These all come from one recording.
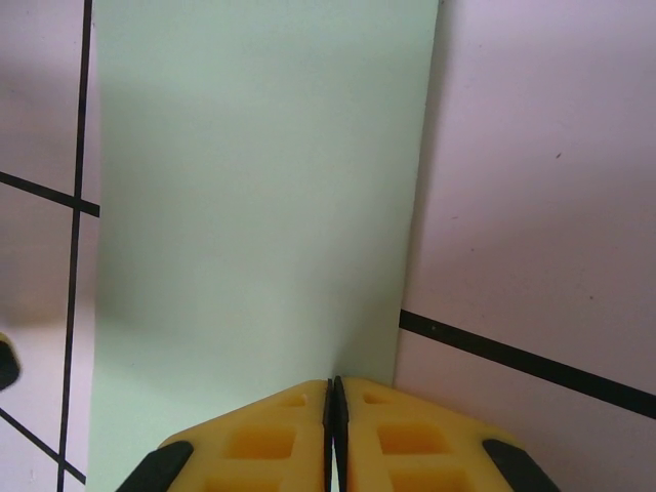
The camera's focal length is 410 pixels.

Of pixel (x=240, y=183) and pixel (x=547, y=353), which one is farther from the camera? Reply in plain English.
Pixel (x=240, y=183) is the more distant one.

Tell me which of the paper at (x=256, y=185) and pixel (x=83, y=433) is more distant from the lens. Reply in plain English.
The farther one is pixel (x=83, y=433).

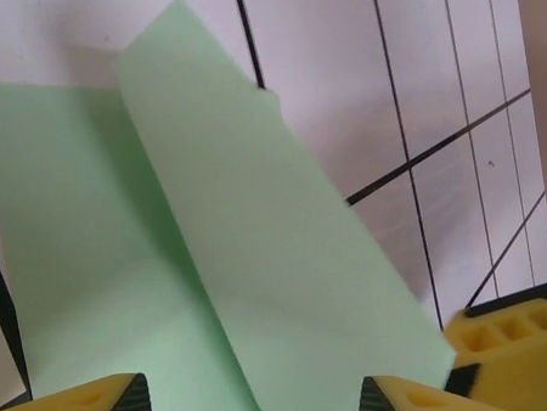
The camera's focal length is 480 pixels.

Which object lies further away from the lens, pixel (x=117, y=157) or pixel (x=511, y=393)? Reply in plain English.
Pixel (x=511, y=393), it's more distant.

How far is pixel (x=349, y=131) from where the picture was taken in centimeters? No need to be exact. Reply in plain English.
Its depth is about 20 centimeters.

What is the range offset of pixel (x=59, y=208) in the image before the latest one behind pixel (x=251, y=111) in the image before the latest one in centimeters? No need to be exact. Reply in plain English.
Roughly 4 centimeters farther from the camera.

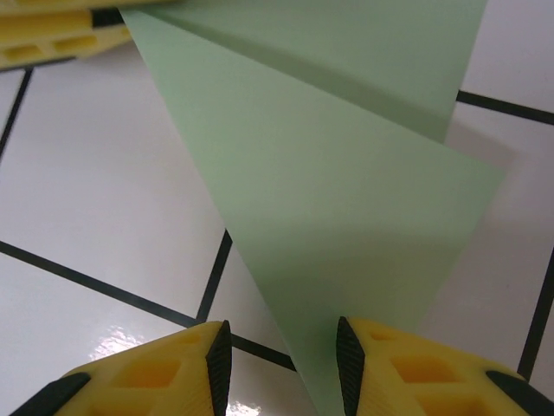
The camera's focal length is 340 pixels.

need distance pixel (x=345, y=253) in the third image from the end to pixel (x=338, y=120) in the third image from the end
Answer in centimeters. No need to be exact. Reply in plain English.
roughly 3 centimeters

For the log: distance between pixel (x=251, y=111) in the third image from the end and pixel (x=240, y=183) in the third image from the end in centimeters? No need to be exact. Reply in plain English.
Just about 2 centimeters.

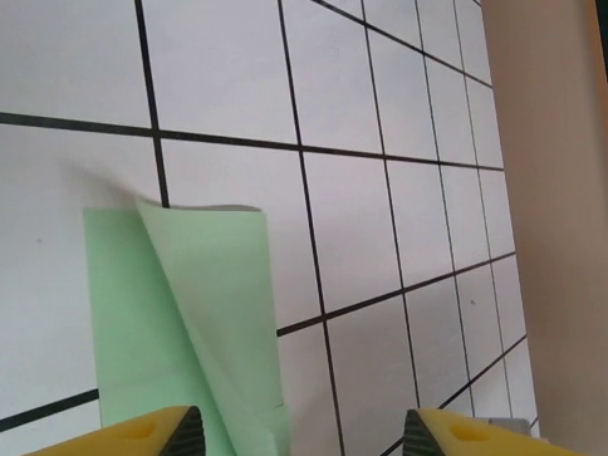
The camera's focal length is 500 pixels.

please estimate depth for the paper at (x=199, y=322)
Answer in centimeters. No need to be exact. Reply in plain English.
Estimated at 22 centimeters.

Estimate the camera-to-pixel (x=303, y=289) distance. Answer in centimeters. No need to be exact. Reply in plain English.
Roughly 28 centimeters from the viewpoint.

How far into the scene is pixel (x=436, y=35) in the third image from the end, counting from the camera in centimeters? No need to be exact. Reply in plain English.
Around 29 centimeters.

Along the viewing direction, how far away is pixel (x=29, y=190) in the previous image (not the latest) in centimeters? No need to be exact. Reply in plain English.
Pixel (x=29, y=190) in the previous image (not the latest) sits about 13 centimeters away.

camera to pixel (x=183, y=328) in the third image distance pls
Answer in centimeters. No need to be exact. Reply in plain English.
Depth: 12 centimeters.

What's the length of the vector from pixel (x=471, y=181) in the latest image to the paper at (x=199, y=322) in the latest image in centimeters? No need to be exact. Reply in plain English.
They're about 37 centimeters apart.

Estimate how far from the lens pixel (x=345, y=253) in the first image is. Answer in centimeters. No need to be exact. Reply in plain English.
That's 9 centimeters.

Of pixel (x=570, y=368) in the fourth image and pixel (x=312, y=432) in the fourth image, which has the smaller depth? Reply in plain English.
Pixel (x=312, y=432) in the fourth image is closest.

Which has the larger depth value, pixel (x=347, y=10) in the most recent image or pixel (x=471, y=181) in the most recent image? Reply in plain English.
Pixel (x=471, y=181) in the most recent image.

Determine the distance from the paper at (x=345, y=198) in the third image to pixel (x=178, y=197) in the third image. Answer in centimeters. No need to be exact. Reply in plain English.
Approximately 6 centimeters.

